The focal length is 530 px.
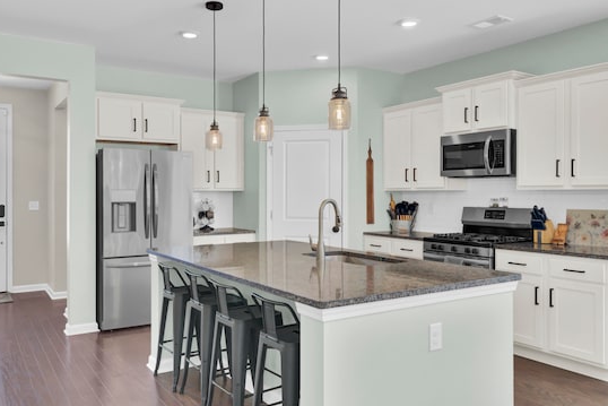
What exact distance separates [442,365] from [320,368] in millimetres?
697

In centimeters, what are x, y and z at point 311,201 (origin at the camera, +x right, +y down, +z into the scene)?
(8, -1, 593)

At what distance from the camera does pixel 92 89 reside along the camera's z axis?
4.97 m

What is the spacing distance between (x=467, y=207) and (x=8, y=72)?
14.6 ft

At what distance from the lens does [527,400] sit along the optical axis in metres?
3.34

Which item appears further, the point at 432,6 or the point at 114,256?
the point at 114,256

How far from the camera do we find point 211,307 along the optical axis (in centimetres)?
316

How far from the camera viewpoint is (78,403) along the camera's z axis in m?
3.24

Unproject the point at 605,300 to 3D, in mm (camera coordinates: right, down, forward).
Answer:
(2073, 670, 3659)

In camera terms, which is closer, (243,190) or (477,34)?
(477,34)

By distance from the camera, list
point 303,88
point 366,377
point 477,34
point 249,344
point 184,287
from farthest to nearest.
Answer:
point 303,88 → point 477,34 → point 184,287 → point 249,344 → point 366,377

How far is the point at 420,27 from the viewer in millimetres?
4472

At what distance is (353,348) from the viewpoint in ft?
7.19

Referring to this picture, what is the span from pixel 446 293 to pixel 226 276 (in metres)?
1.08

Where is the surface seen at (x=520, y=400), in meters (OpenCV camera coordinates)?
(1.37, 1.25, 3.34)

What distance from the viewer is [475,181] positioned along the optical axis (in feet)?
17.3

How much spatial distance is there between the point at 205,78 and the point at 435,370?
4859mm

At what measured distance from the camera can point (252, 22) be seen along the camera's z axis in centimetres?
433

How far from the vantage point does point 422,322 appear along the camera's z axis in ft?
7.89

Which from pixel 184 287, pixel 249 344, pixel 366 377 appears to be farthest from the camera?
pixel 184 287

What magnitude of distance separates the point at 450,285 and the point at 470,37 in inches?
122

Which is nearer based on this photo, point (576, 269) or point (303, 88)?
point (576, 269)

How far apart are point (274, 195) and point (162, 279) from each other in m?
2.34
